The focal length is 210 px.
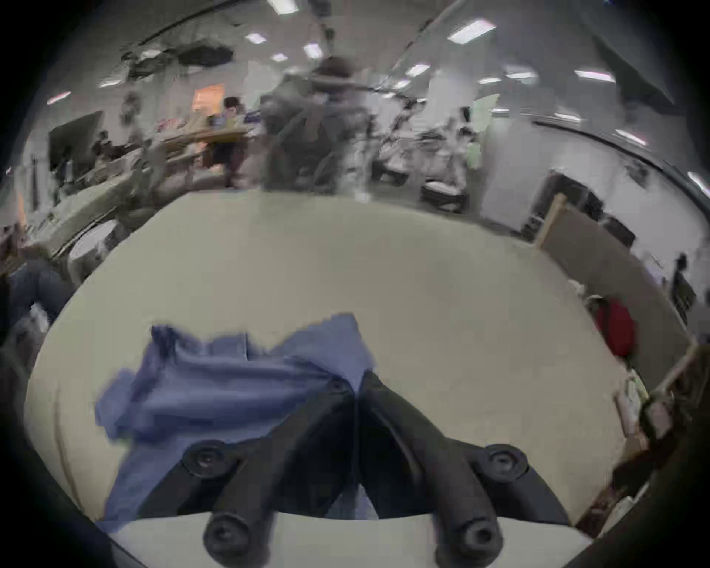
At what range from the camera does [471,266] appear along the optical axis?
23.04 inches

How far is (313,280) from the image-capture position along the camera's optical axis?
0.41 meters

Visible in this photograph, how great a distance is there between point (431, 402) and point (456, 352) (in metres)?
0.12

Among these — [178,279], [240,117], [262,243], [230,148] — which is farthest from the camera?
[230,148]

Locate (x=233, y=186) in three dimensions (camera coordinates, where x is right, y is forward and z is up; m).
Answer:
(-1.456, 2.074, 1.170)

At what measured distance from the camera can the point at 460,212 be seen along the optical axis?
2641 mm

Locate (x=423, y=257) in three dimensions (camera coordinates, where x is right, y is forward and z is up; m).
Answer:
(0.189, 0.563, 0.077)

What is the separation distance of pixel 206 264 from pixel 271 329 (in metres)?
0.24

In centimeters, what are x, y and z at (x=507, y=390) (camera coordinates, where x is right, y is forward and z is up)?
(26.8, 27.9, -18.7)

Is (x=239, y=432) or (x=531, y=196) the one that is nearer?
(x=239, y=432)

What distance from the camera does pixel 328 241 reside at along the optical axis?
1.771 feet

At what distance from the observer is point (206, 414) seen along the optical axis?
155mm

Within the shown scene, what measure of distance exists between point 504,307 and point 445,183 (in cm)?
283.5

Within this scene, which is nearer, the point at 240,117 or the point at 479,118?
the point at 240,117

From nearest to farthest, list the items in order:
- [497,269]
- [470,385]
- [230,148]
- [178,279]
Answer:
[470,385]
[178,279]
[497,269]
[230,148]

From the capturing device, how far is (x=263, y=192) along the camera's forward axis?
0.77m

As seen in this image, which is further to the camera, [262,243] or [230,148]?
[230,148]

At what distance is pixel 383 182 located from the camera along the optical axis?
3.28 meters

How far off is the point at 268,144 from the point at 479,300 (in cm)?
108.9

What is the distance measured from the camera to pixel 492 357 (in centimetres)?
33.4

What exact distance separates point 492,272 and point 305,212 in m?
0.64

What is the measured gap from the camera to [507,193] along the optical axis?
2.42 meters

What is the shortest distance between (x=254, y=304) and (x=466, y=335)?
397 millimetres
